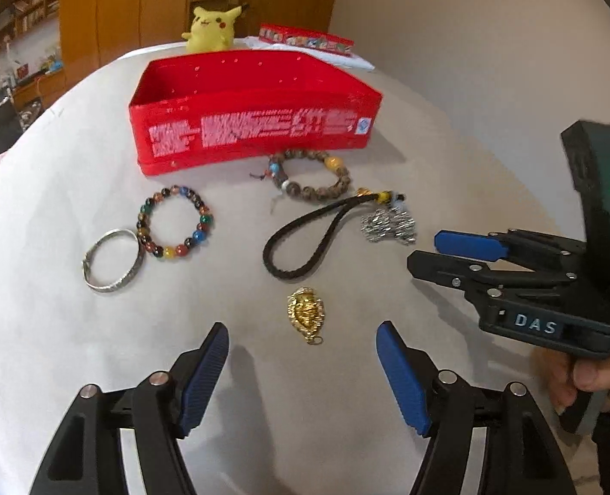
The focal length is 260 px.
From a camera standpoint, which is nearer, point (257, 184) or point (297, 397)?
point (297, 397)

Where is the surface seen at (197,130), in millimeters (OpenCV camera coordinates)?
(-88, -96, 188)

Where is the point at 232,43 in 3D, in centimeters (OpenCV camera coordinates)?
(-19.4, -55.5, 53.4)

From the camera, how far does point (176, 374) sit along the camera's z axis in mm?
73

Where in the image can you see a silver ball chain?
(388, 224)

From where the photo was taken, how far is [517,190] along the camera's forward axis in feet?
1.11

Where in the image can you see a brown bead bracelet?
[311, 175]

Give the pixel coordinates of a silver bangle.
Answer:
[112, 260]

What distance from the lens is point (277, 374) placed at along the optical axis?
120 millimetres

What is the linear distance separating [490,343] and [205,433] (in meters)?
0.19

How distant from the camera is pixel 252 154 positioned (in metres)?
0.23

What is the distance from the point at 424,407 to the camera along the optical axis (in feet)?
0.20

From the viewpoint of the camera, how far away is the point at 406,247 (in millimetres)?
192

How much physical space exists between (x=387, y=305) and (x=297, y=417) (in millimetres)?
87

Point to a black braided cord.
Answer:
(303, 239)

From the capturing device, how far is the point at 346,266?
171 millimetres

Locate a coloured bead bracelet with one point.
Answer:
[176,222]

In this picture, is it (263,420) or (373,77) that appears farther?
(373,77)

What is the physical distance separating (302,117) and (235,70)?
22.3 cm

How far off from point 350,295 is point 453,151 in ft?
1.10

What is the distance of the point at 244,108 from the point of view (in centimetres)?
19.1

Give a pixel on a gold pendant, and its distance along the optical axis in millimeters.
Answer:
[307, 314], 142 millimeters
